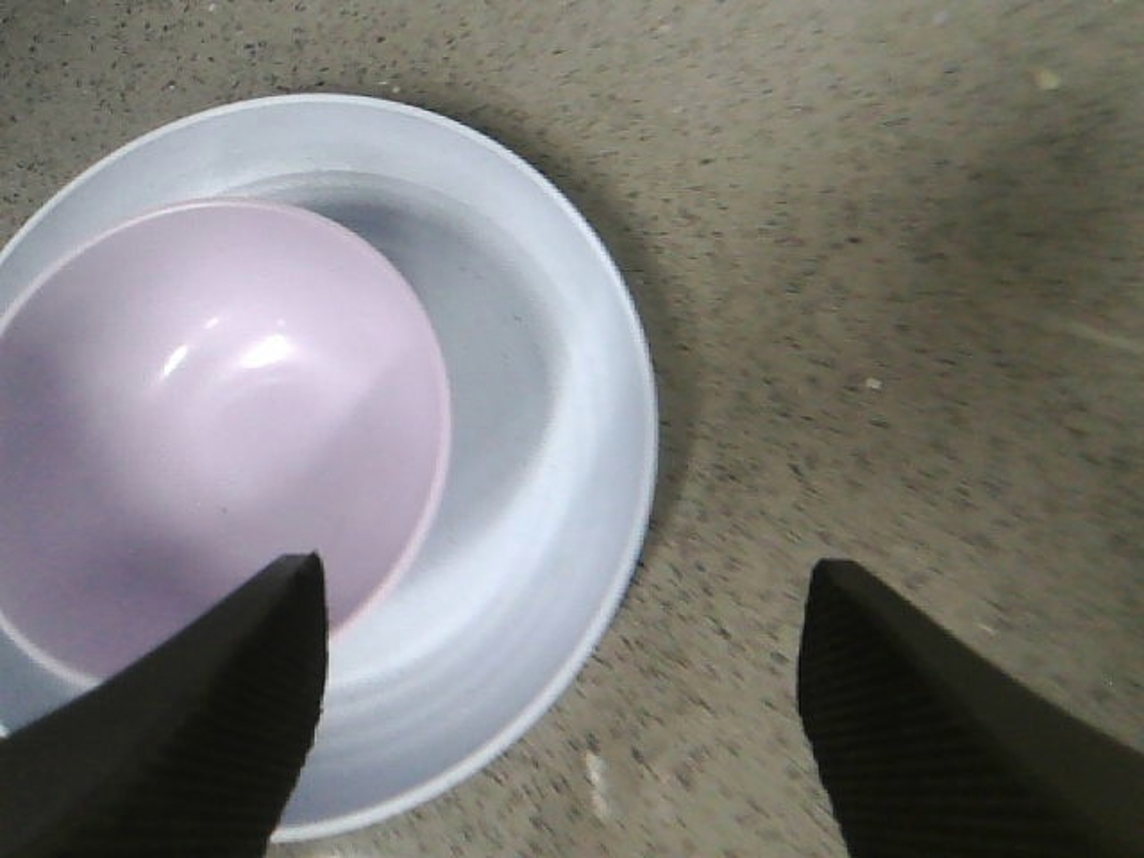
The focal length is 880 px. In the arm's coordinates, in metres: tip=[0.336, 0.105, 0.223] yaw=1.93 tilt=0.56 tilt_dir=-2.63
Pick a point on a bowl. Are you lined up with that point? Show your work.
Bowl: at (224, 385)
Going straight down, the gripper lands at: (607, 594)
Error right in the image: about -0.125 m
Error up in the image: about 0.064 m
Image right, in the arm's axes = (cos(yaw), sin(yaw)) = (cos(1.93), sin(1.93)) = (-0.352, 0.936)
Image up, in the arm's axes = (-sin(yaw), cos(yaw)) = (-0.936, -0.352)
Move = error right * image right + error up * image up = -0.125 * (-0.352, 0.936) + 0.064 * (-0.936, -0.352) = (-0.016, -0.140) m
Target = tip + move = (0.336, 0.105) + (-0.016, -0.140) = (0.320, -0.035) m
Distance to move = sqrt((-0.016)^2 + (-0.140)^2) = 0.141 m
Lined up (within 0.02 m)? 0.141 >= 0.02, so no
